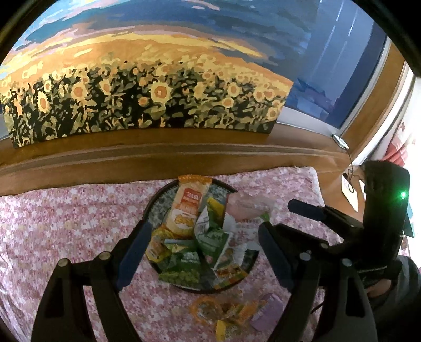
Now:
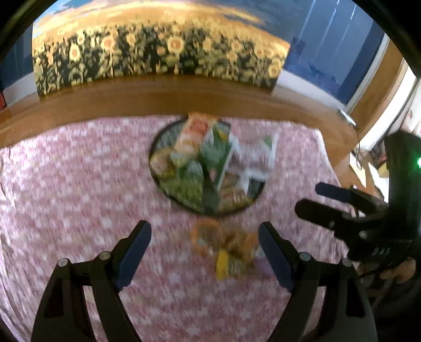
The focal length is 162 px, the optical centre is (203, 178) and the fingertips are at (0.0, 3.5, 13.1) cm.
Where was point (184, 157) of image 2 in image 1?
[178, 242]
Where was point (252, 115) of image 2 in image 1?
[248, 168]
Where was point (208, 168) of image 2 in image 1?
[204, 254]
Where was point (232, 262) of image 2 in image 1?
[229, 328]
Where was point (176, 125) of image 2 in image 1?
[167, 191]
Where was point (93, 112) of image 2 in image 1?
[74, 178]
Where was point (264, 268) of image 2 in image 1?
[257, 326]
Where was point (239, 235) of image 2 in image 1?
[235, 305]
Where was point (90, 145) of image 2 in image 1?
[76, 216]
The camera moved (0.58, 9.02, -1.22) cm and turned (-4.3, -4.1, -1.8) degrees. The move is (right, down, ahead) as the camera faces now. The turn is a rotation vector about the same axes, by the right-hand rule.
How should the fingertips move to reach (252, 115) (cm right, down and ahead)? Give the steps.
In image 1: (248, 168)
Lens distortion: too large to triangulate
Depth by eye: about 30.3 cm
Right of the camera: about 10.2 cm
Down from the camera: about -12.9 cm
From the fingertips = (right, down, depth) - fingertips = (10.2, -12.9, 30.3) - (0.0, 3.5, 13.1) = (10.2, -16.4, 17.2) cm
Between the fingers? no
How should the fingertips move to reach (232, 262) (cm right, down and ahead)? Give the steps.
In image 1: (229, 328)
Lens distortion: too large to triangulate
Depth by eye: about 15.8 cm
Right of the camera: about 3.2 cm
Down from the camera: about 9.2 cm
From the fingertips = (right, down, depth) - fingertips = (3.2, 9.2, 15.8) - (0.0, 3.5, 13.1) = (3.2, 5.7, 2.7) cm
Between the fingers? no
